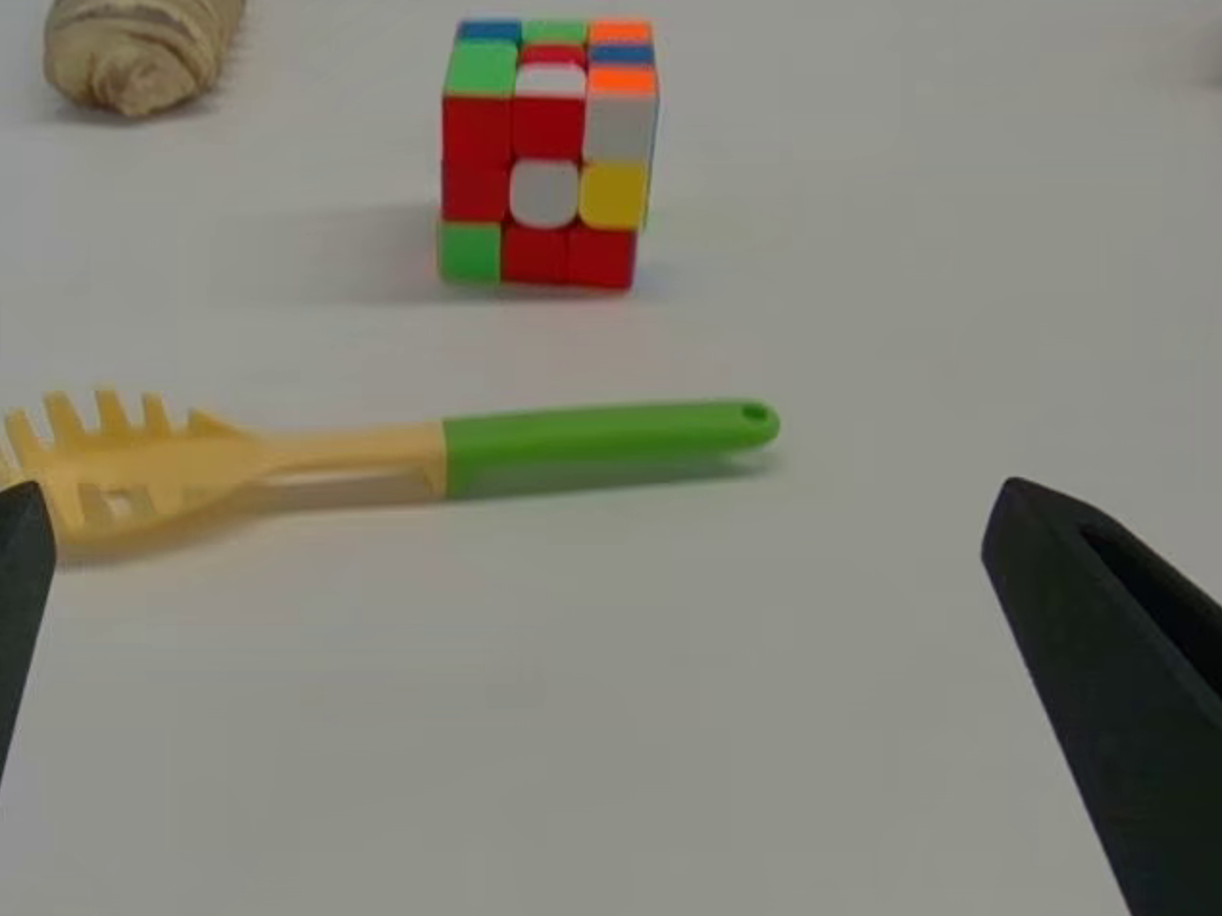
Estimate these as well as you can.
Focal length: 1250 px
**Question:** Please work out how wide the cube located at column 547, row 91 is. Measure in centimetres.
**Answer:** roughly 5.5cm

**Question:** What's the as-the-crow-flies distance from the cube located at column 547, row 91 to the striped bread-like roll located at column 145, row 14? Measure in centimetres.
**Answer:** roughly 18.7cm

